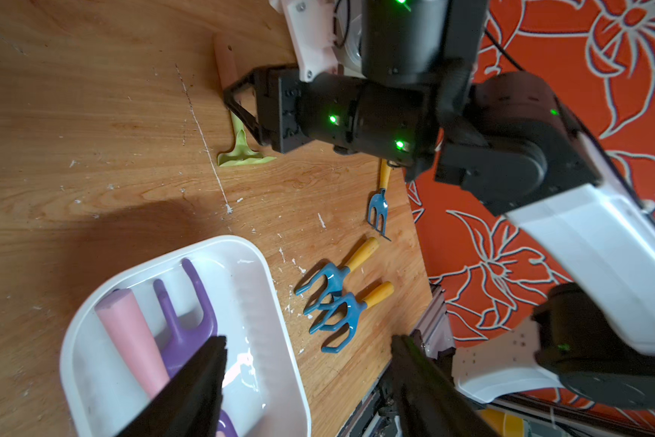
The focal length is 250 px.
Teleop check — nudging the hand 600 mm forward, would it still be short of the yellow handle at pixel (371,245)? no
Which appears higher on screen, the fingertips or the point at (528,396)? the fingertips
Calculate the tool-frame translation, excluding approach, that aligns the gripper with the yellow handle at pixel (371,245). right by 128 mm, down by 207 mm
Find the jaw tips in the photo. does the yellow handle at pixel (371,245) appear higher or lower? higher
